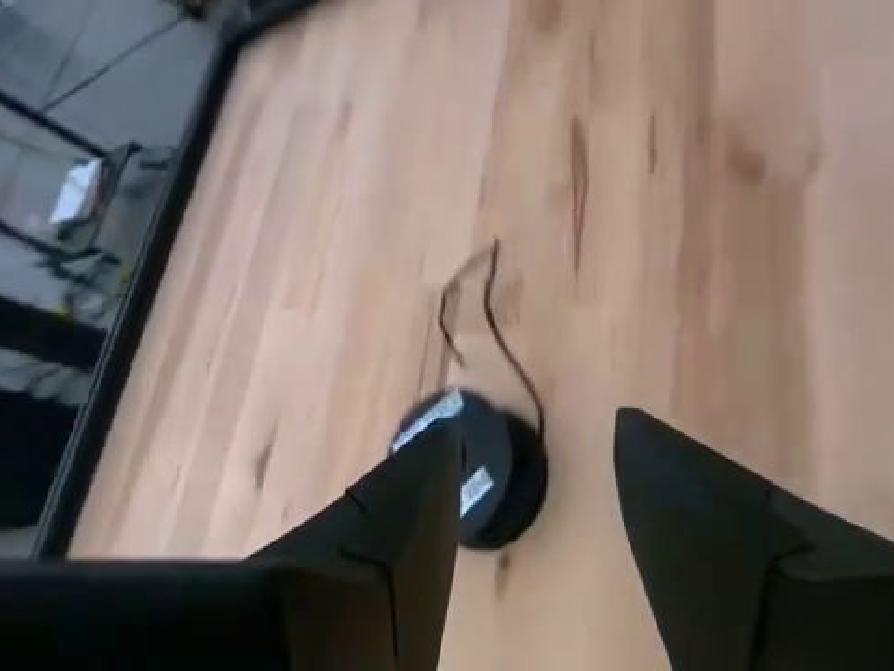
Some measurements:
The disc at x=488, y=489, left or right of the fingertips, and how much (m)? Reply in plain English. The lateral offset of the disc at x=488, y=489 from the gripper fingertips is 0.007 metres left.
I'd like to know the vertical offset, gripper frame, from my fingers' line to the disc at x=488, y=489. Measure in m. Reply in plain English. In gripper coordinates, the vertical delta from the gripper's pointing axis to the disc at x=488, y=489 is 0.090 metres down.
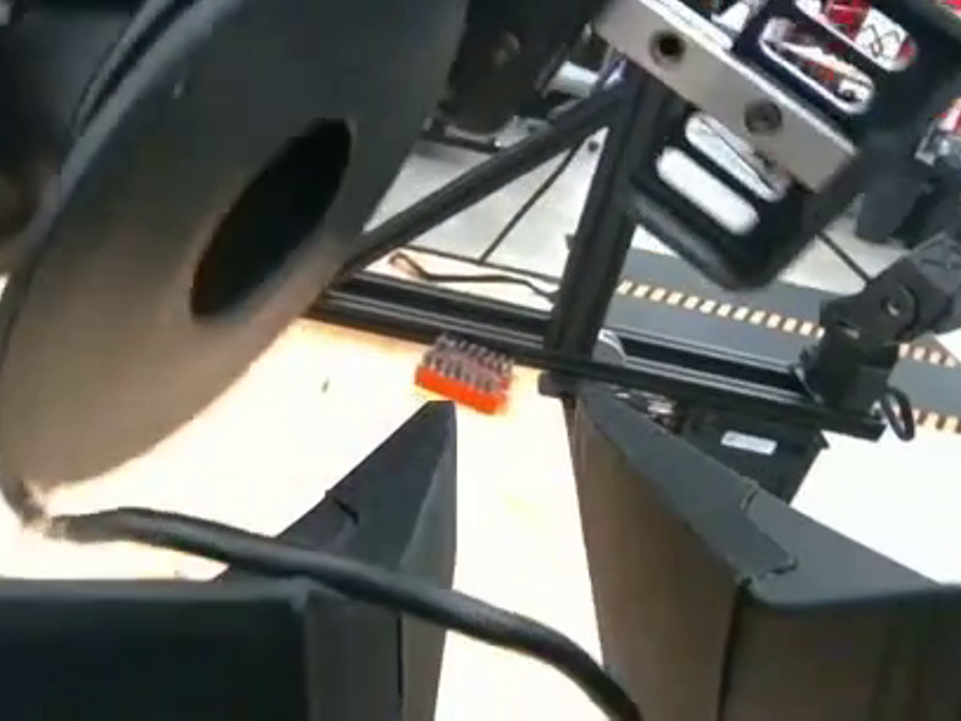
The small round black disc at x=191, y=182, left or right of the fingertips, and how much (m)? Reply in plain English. The lateral offset of the small round black disc at x=191, y=182 from the gripper fingertips is 0.030 metres left.
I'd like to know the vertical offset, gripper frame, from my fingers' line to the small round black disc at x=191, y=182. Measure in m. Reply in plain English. In gripper coordinates, the vertical delta from the gripper's pointing axis to the small round black disc at x=191, y=182 is 0.044 metres up.
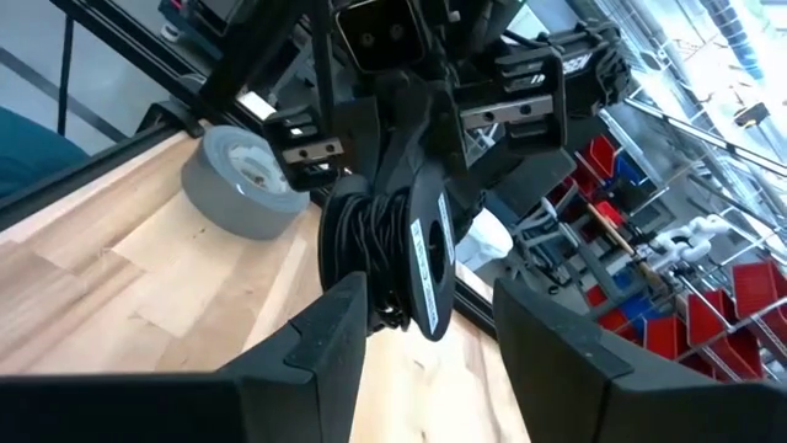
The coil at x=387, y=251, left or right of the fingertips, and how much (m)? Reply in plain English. The lateral offset of the coil at x=387, y=251 from the gripper fingertips is 0.013 metres left.
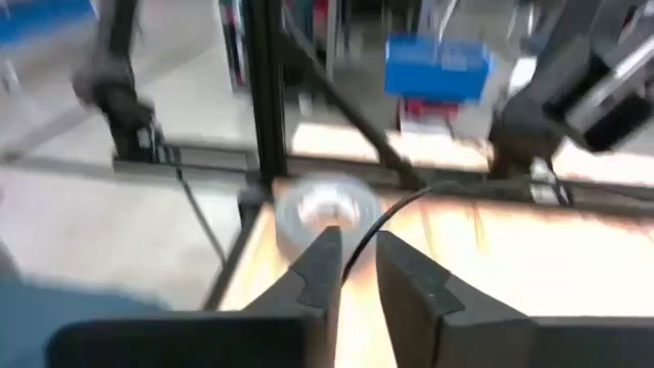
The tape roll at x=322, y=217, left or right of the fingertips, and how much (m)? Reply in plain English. The lateral offset of the tape roll at x=322, y=217 from the gripper fingertips is 0.019 metres left.
